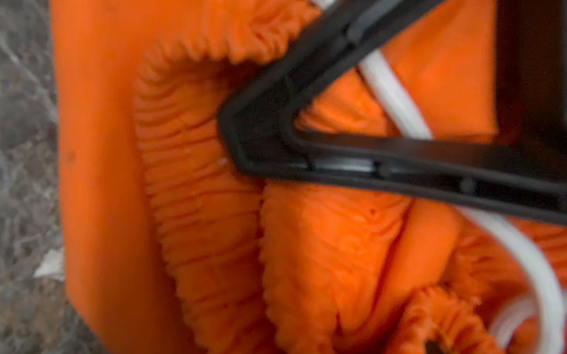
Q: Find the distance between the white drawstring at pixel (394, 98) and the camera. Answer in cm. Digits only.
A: 7.0
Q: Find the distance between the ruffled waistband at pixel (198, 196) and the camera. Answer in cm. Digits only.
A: 7.6
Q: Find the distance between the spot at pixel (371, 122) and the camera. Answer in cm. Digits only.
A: 7.3
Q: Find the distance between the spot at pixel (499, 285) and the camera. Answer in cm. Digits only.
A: 8.8
